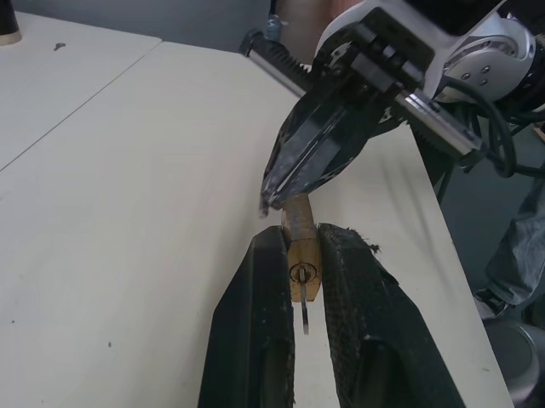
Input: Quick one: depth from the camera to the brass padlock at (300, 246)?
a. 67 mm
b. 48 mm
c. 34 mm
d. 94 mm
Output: d.
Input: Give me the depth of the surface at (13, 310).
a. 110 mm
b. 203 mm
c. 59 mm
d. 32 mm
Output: b.
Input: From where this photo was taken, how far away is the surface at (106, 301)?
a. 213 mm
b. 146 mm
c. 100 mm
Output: a.
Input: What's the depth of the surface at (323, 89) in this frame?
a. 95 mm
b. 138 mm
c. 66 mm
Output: b.
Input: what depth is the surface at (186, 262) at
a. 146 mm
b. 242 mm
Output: b.
